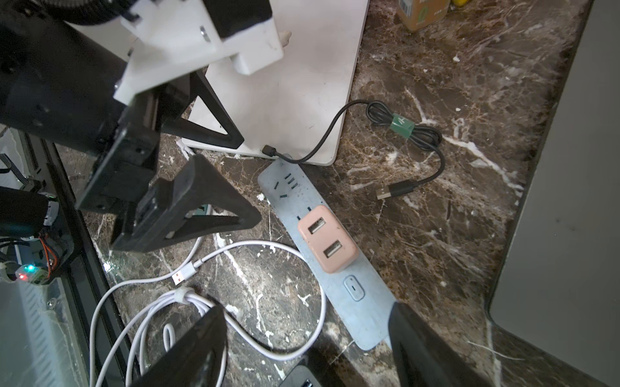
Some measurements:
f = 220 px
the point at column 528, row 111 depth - 0.197 m
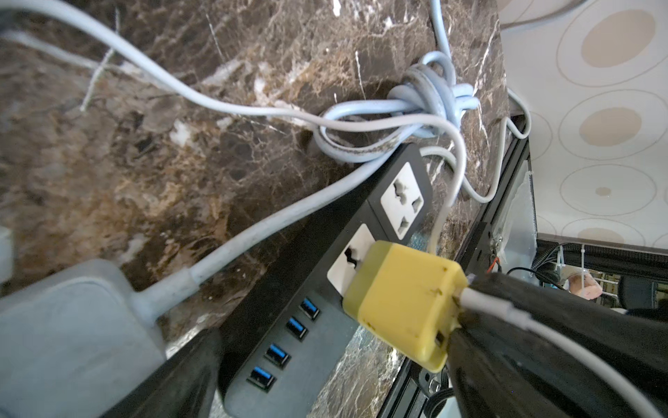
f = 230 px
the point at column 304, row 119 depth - 0.120 m
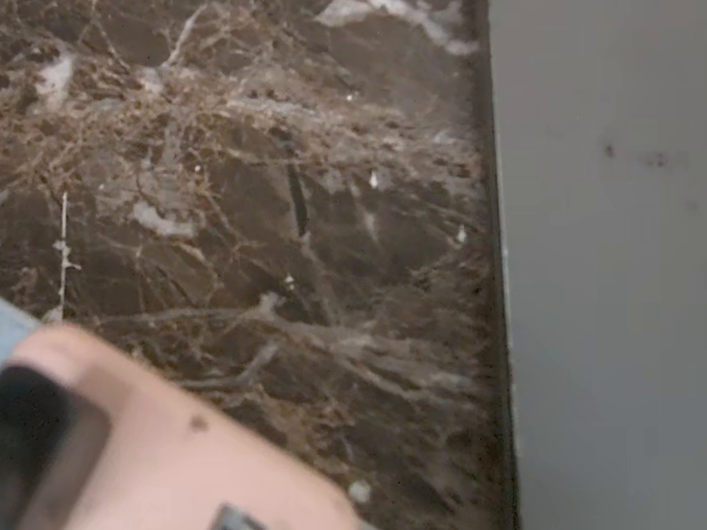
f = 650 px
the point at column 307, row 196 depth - 0.150 m
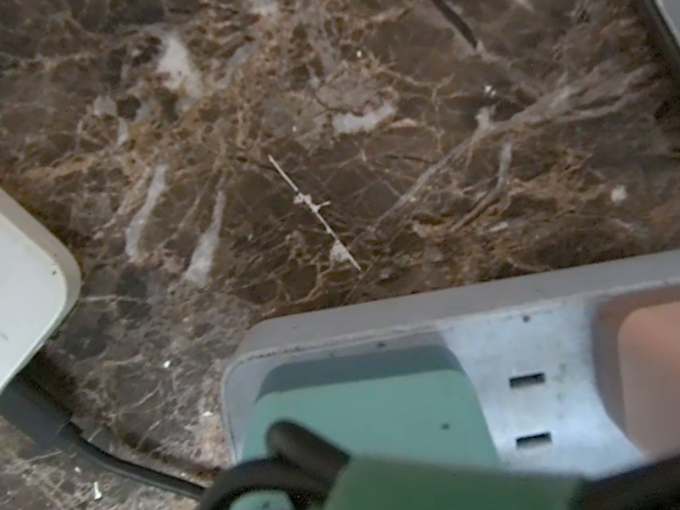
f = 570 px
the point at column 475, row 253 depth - 0.147 m
